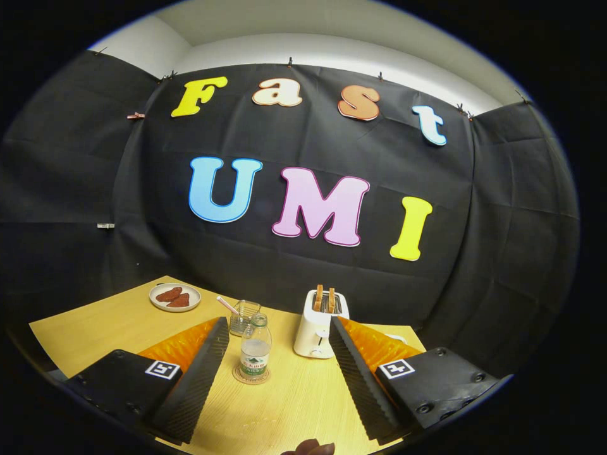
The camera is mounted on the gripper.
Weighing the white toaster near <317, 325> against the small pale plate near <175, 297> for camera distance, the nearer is the white toaster.
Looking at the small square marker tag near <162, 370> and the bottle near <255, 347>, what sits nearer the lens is the small square marker tag.
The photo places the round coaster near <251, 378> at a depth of 31.7cm.
